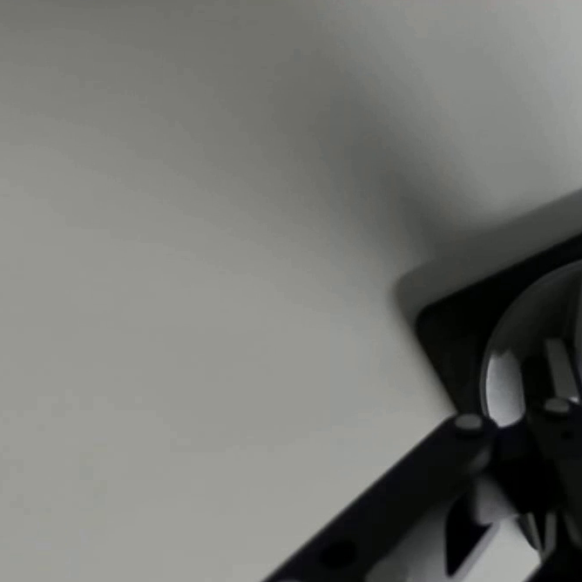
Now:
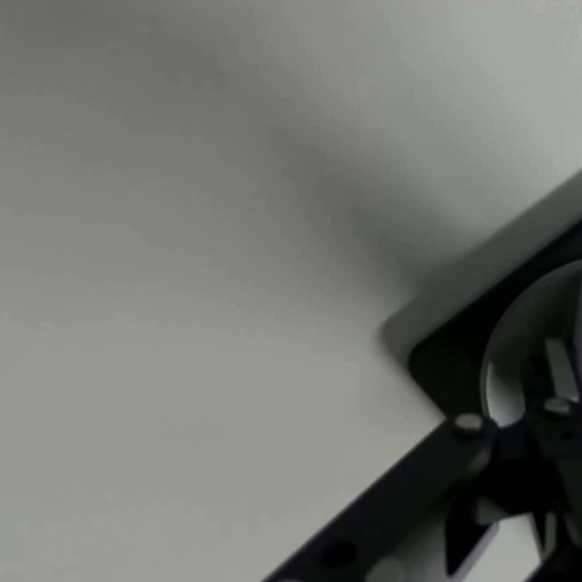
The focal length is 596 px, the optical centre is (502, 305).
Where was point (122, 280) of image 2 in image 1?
[137, 174]
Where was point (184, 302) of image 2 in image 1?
[198, 212]
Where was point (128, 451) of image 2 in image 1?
[103, 354]
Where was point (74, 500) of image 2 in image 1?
[33, 394]
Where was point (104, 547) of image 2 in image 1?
[55, 449]
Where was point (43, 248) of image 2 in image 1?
[59, 123]
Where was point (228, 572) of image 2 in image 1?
[181, 499]
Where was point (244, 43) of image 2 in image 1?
out of view
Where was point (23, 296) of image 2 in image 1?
[25, 168]
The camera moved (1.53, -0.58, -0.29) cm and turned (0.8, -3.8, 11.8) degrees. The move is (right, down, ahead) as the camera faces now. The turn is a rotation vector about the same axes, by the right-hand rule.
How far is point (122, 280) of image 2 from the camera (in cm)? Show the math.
In image 1: (137, 174)
Lens distortion: small
Corrected for the turn = (137, 174) rotated by (-0.8, 3.8, -11.8) degrees = (173, 258)
Shift in x = 173 - 122 = 51 px
Pixels from centre = 173 - 502 = -329 px
Depth = (focal length * move right - pixels from centre * move ahead) / shift = (596 * 1.53 - (-329) * (-0.29)) / 51 = (911.88 - 95.41) / 51 = 816.47 / 51 = 16.0 cm
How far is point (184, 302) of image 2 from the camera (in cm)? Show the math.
In image 1: (198, 212)
Lens distortion: small
Corrected for the turn = (198, 212) rotated by (-0.8, 3.8, -11.8) degrees = (235, 281)
Shift in x = 235 - 184 = 51 px
Pixels from centre = 235 - 502 = -267 px
Depth = (focal length * move right - pixels from centre * move ahead) / shift = (596 * 1.53 - (-267) * (-0.29)) / 51 = (911.88 - 77.43) / 51 = 834.45 / 51 = 16.4 cm
